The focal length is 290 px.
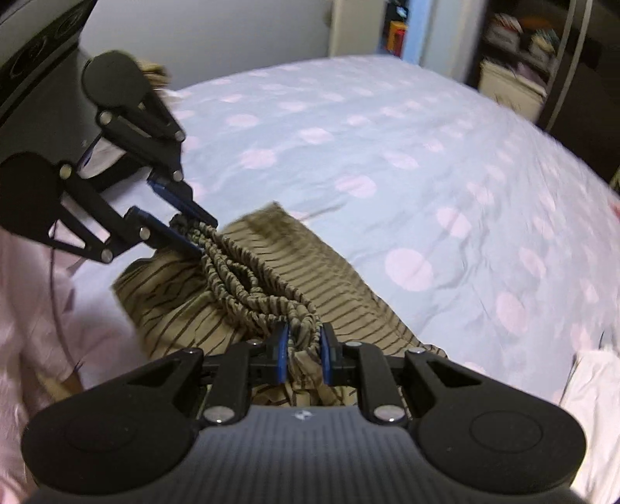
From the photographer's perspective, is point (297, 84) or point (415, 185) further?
point (297, 84)

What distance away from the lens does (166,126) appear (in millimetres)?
137

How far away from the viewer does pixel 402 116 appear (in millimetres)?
693

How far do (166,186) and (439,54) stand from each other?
12.040ft

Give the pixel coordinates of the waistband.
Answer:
[248,282]

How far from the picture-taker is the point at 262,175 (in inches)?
18.36

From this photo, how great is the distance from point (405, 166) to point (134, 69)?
50.7 centimetres

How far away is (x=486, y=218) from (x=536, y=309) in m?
0.191

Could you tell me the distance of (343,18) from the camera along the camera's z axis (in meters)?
1.518

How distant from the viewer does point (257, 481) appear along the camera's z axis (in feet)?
0.120

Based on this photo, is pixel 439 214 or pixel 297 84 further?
pixel 297 84

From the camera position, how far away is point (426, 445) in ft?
0.143

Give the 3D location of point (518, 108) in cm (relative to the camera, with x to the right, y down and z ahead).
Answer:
(161.7, -117.6, 157.7)

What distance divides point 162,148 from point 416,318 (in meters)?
0.310

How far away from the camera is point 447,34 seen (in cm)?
223.5

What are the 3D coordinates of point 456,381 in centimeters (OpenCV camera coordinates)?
(4.0, 3.3, 6.7)

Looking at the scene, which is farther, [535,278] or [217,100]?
[217,100]

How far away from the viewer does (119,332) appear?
283mm
